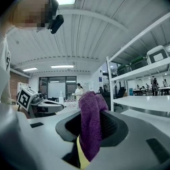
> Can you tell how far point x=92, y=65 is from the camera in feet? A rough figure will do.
11 ft
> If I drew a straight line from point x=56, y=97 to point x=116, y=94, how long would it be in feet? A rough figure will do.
19 ft
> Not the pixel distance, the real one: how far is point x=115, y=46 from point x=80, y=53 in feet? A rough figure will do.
5 ft
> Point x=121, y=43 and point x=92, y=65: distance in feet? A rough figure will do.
8 ft
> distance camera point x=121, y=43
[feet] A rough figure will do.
3 ft
